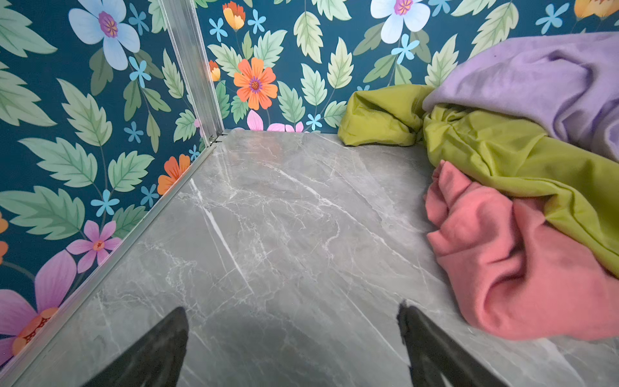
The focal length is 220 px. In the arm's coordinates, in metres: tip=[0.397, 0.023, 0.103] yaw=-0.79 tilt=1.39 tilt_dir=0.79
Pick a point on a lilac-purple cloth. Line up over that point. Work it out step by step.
Lilac-purple cloth: at (549, 79)
Going straight down, the gripper lands at: (301, 386)
Gap right in the image: about 0.247 m
Gap up in the image: about 0.183 m
Image right, in the arm's axes = (cos(yaw), sin(yaw)) = (cos(-0.79), sin(-0.79)) = (0.704, -0.710)
Image up, in the arm's axes = (-sin(yaw), cos(yaw)) = (0.710, 0.704)
Move = gap right * image right + gap up * image up = 0.247 * (0.704, -0.710) + 0.183 * (0.710, 0.704) = (0.304, -0.047) m
Goal = tip + move = (0.397, 0.023) + (0.304, -0.047) = (0.701, -0.024) m
Distance to move = sqrt(0.304^2 + (-0.047)^2) = 0.308 m
Lined up already (within 0.02 m)? 0.308 >= 0.02, so no
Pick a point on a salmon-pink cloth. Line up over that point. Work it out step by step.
Salmon-pink cloth: at (534, 288)
Going straight down, the gripper lands at: (301, 386)
Gap right in the image: about 0.158 m
Gap up in the image: about 0.035 m
Image right, in the arm's axes = (cos(yaw), sin(yaw)) = (cos(-0.79), sin(-0.79)) = (0.704, -0.710)
Image up, in the arm's axes = (-sin(yaw), cos(yaw)) = (0.710, 0.704)
Move = gap right * image right + gap up * image up = 0.158 * (0.704, -0.710) + 0.035 * (0.710, 0.704) = (0.136, -0.088) m
Goal = tip + move = (0.397, 0.023) + (0.136, -0.088) = (0.533, -0.065) m
Distance to move = sqrt(0.136^2 + (-0.088)^2) = 0.162 m
Lined up already (within 0.02 m)? 0.162 >= 0.02, so no
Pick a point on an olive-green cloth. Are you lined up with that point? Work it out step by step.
Olive-green cloth: at (499, 148)
Going straight down, the gripper lands at: (301, 386)
Gap right in the image: about 0.197 m
Gap up in the image: about 0.145 m
Image right, in the arm's axes = (cos(yaw), sin(yaw)) = (cos(-0.79), sin(-0.79)) = (0.704, -0.710)
Image up, in the arm's axes = (-sin(yaw), cos(yaw)) = (0.710, 0.704)
Move = gap right * image right + gap up * image up = 0.197 * (0.704, -0.710) + 0.145 * (0.710, 0.704) = (0.242, -0.038) m
Goal = tip + move = (0.397, 0.023) + (0.242, -0.038) = (0.639, -0.015) m
Distance to move = sqrt(0.242^2 + (-0.038)^2) = 0.245 m
Lined up (within 0.02 m)? 0.245 >= 0.02, so no
